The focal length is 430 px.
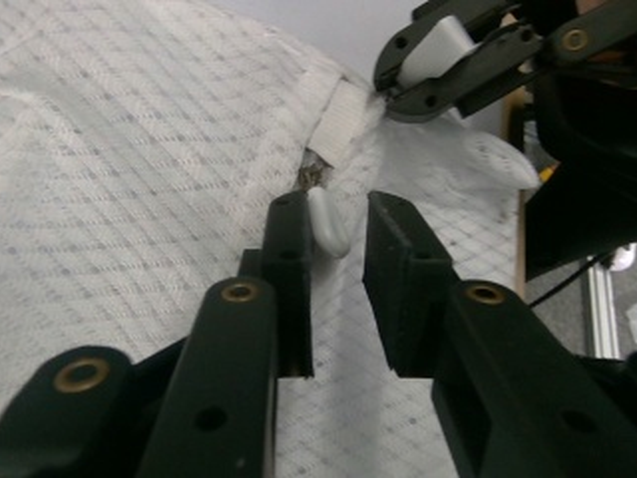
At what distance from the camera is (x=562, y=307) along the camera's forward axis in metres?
1.043

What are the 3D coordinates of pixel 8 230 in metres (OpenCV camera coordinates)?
(-0.091, -0.003, 0.124)

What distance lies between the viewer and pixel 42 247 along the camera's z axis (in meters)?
0.126

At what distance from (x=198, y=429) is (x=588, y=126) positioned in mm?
233

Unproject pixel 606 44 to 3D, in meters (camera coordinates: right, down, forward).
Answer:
(0.072, -0.048, 0.109)

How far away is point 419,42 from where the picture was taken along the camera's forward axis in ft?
0.399

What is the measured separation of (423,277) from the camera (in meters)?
0.080

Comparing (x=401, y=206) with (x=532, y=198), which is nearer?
(x=401, y=206)

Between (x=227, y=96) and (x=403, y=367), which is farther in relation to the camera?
(x=227, y=96)

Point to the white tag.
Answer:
(329, 220)

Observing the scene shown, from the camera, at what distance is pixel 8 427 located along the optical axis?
5.0cm

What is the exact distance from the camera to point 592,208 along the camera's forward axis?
11.38 inches

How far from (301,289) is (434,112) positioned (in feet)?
0.246

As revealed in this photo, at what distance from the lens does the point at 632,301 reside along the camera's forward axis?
1093 millimetres

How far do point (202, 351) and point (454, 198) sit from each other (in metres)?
0.121

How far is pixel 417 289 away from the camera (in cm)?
8.0

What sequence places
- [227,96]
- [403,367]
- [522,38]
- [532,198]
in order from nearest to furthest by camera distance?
[403,367], [522,38], [227,96], [532,198]

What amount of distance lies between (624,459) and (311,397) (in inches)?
4.10
